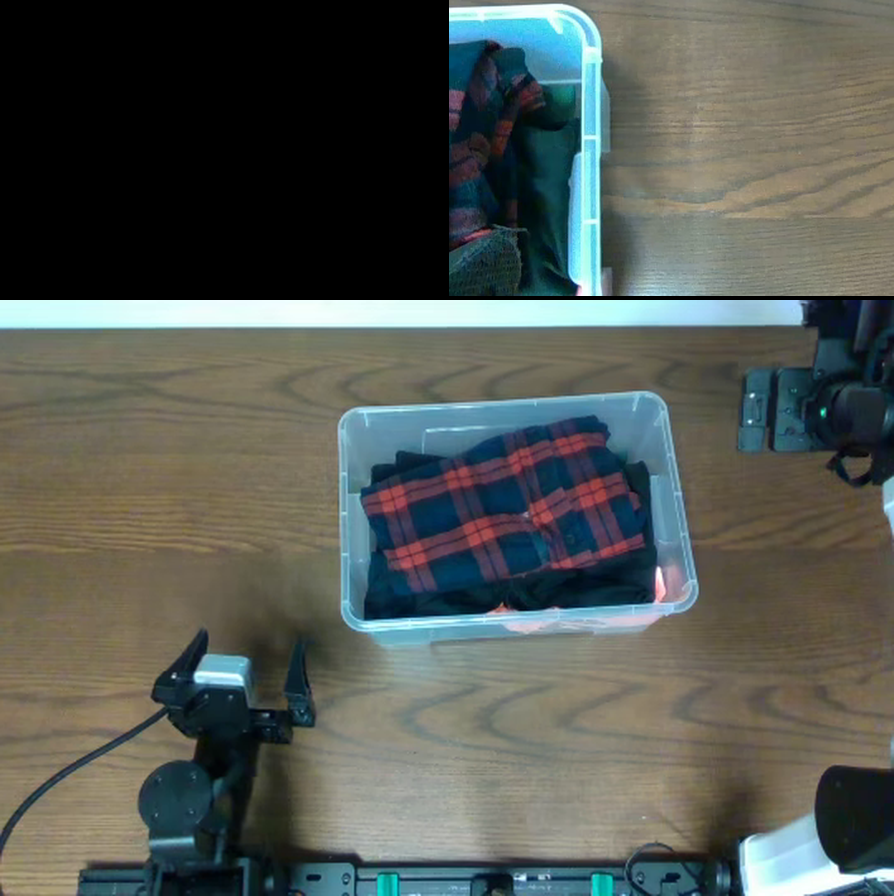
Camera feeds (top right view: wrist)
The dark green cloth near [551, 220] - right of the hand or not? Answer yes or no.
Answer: no
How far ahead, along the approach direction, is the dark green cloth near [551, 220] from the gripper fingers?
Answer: 5.6 inches
